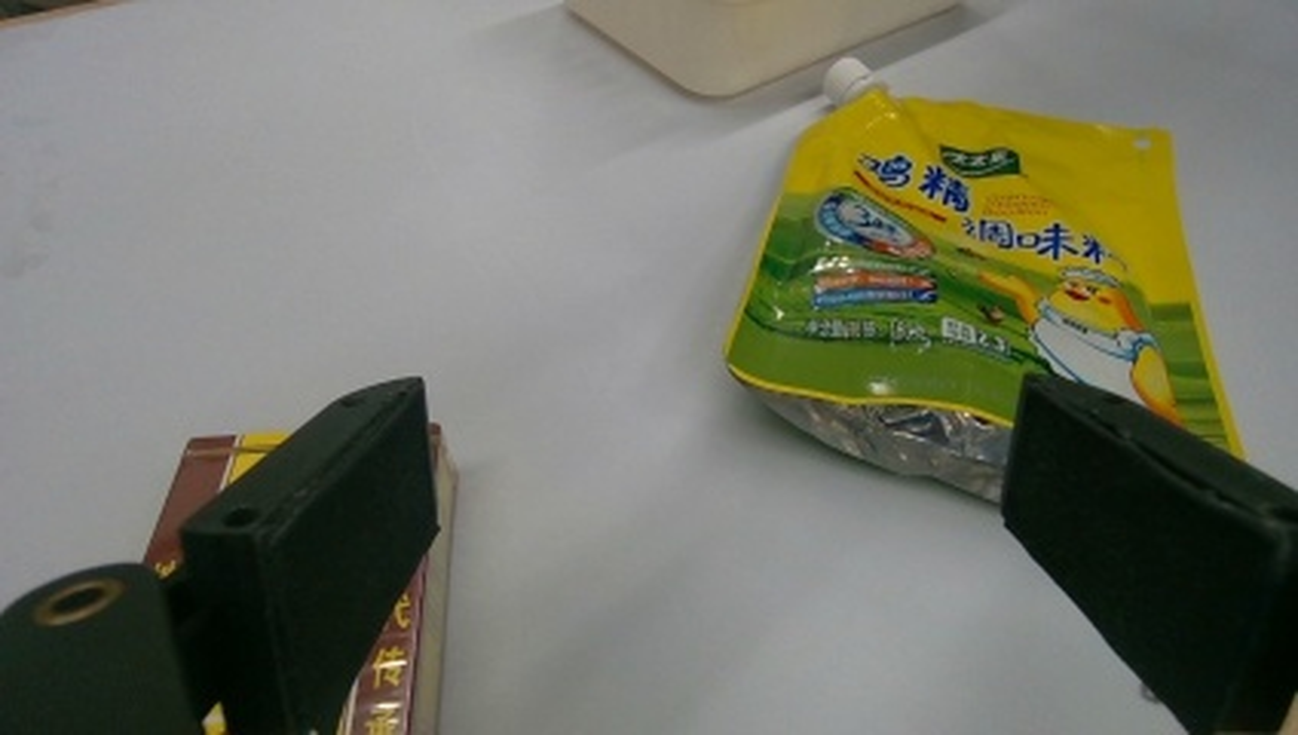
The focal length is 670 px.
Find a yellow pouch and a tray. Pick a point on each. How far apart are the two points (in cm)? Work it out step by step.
Yellow pouch: at (981, 289), depth ≈ 19.8 cm
Tray: at (736, 32), depth ≈ 26.9 cm
Offset across the image ≈ 13.0 cm
Depth offset = 26.9 − 19.8 = 7.1 cm
Straight-line distance = √(offset across the image² + depth offset²) = √(13.0² + 7.1²) = 14.8 cm
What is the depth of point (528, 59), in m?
0.32
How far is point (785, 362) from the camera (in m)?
0.18
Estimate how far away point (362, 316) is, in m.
0.21
